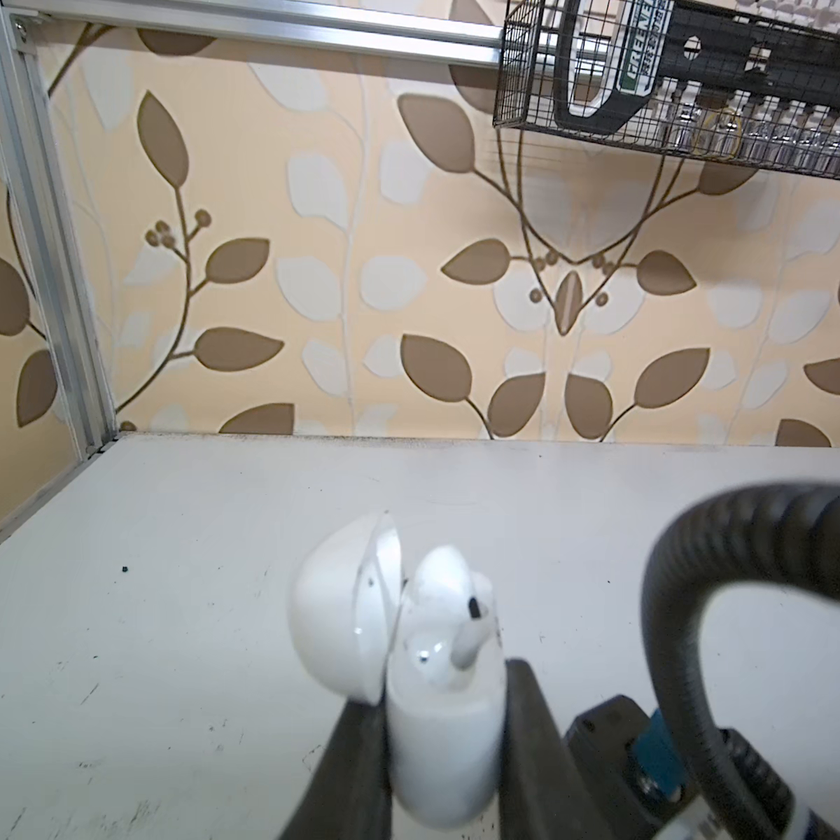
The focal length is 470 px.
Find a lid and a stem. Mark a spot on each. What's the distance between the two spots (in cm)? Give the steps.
Lid: pixel (347, 582), depth ≈ 8.2 cm
Stem: pixel (170, 357), depth ≈ 59.3 cm
Offset in the image plane ≈ 34.7 cm
Depth offset = 59.3 - 8.2 = 51.1 cm
Total distance = sqrt(offset in the image plane^2 + depth offset^2) = sqrt(34.7^2 + 51.1^2) = 61.8 cm
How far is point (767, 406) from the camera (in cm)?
69.3
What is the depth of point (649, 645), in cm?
8.4
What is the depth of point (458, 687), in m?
0.078
